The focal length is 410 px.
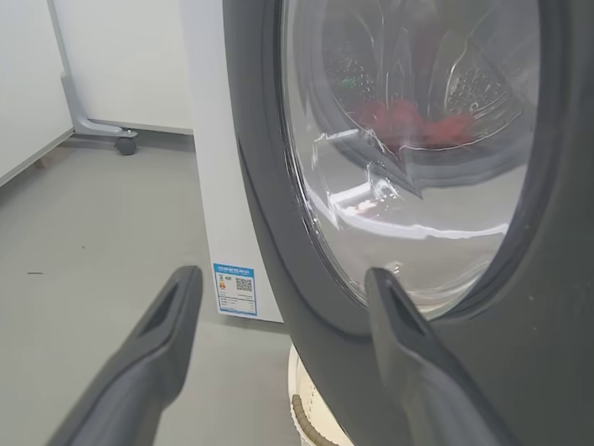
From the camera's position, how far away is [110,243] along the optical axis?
0.882 meters

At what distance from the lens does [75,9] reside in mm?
1062

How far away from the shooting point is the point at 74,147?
4.281 ft

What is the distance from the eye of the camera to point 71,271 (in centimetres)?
80.2

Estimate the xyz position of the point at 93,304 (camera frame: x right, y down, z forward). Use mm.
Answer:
(-367, 149, 724)

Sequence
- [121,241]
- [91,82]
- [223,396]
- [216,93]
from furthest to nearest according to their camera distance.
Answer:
[91,82] → [121,241] → [223,396] → [216,93]

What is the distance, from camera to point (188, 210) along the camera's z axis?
39.51 inches

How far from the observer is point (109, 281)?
0.780m

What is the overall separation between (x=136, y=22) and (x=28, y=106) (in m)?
0.354

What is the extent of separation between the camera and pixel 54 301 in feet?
2.390

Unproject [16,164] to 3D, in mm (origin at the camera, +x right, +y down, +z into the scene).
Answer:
(-711, -148, 1018)

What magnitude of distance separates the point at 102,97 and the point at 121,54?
155 millimetres

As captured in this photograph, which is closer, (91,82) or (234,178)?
(234,178)

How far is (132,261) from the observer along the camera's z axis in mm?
835

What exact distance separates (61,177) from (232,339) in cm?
79.6

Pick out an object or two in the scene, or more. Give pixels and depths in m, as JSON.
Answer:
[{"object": "white panel", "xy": [115, 17], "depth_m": 1.055}]

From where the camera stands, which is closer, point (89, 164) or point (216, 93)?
point (216, 93)

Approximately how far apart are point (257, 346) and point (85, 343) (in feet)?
0.929
